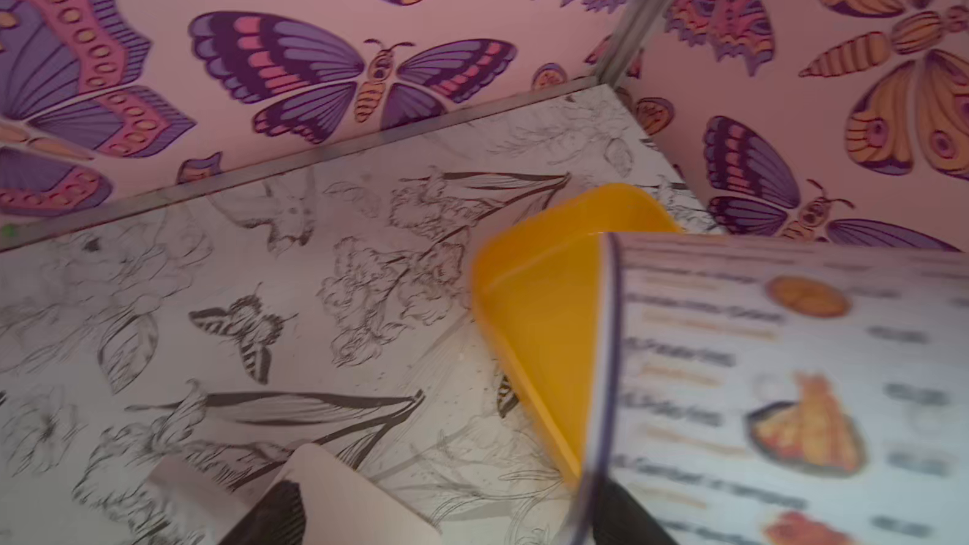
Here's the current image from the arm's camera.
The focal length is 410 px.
Query: How far ahead of your fingertips is the yellow tray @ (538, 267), counting only the way the gripper faces?
Result: 36.1 cm
Query: Looking at the image, how far left or right of the fingertips is the yellow tray?
Result: right by 10.0 cm
